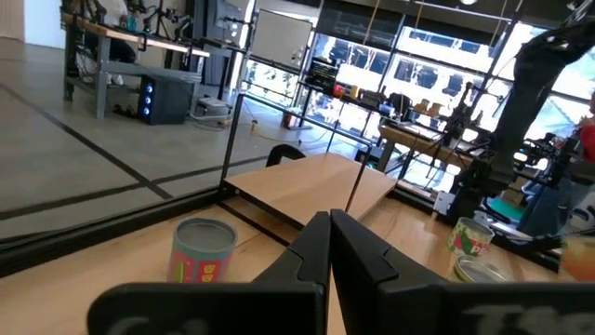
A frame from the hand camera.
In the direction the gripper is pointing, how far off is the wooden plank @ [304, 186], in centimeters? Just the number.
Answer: 40.0
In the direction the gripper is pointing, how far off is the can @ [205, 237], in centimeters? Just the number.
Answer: 17.9
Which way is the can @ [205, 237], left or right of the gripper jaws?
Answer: left
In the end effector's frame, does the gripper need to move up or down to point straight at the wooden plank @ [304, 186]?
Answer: down
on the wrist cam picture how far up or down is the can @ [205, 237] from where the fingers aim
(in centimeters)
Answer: down 12.1
